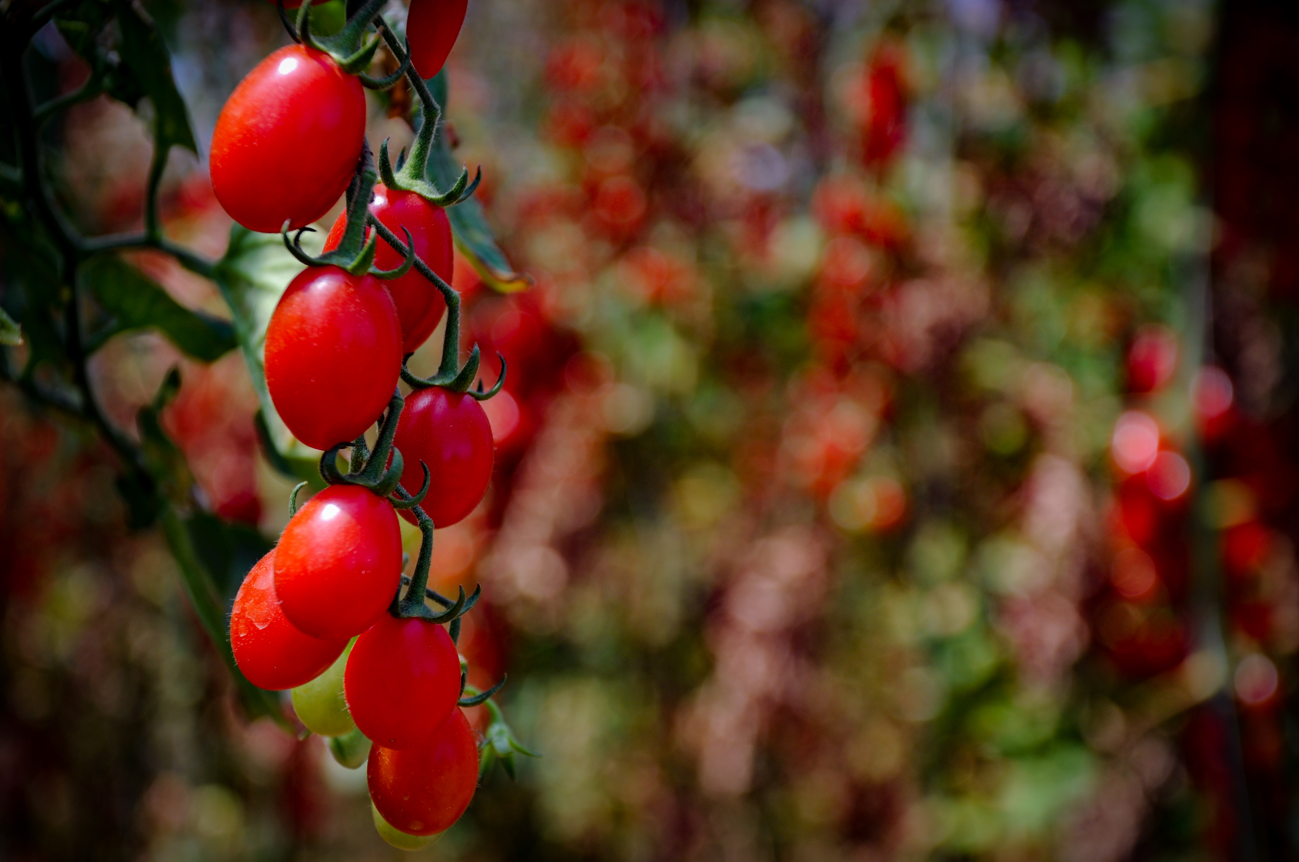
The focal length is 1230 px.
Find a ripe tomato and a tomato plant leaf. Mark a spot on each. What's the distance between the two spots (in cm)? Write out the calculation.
Ripe tomato: at (287, 140), depth ≈ 21.2 cm
Tomato plant leaf: at (251, 316), depth ≈ 30.0 cm
Gap in the image plane ≈ 4.1 cm
Depth gap = 30.0 - 21.2 = 8.8 cm
Straight-line distance = √(gap in the image plane² + depth gap²) = √(4.1² + 8.8²) = 9.7 cm
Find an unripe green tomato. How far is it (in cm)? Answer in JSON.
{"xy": [325, 701], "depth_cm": 26.1}
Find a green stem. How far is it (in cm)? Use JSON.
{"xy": [447, 296], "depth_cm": 22.1}
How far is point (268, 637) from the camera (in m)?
0.23
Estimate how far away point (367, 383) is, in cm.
21.7
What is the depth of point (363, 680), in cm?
22.9
